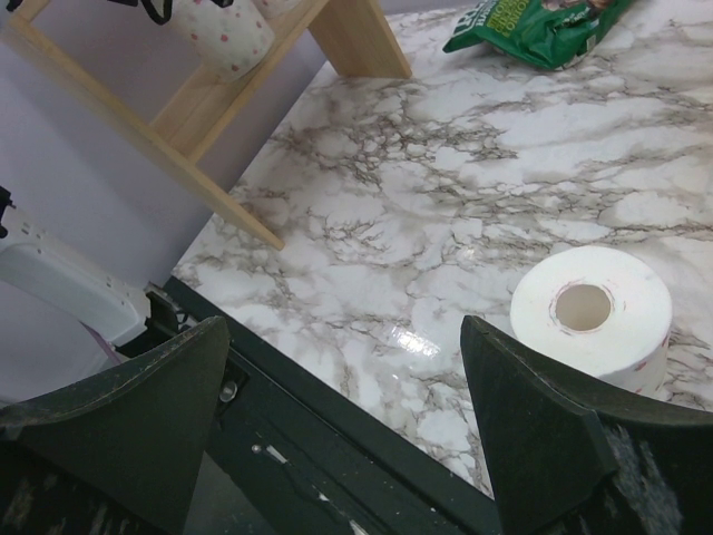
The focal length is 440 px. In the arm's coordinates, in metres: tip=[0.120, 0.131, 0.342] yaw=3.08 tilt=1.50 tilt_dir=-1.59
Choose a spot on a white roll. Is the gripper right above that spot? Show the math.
White roll: at (593, 309)
Where the gripper would land: (536, 481)
Error right in the image ≈ 0.085 m
Error up in the image ≈ 0.097 m
Image right, in the arm's axes = (cos(yaw), sin(yaw)) = (cos(3.08), sin(3.08)) = (-0.998, 0.062)
Image up, in the arm's axes = (-sin(yaw), cos(yaw)) = (-0.062, -0.998)
Move = error right × image right + error up × image up = 0.085 × (-0.998, 0.062) + 0.097 × (-0.062, -0.998) = (-0.091, -0.092) m
Target = tip + move = (0.120, 0.131) + (-0.091, -0.092) = (0.029, 0.039) m
Distance to move = √((-0.091)² + (-0.092)²) = 0.129 m
Lined up (within 0.02 m)? 0.129 ≥ 0.02, so no
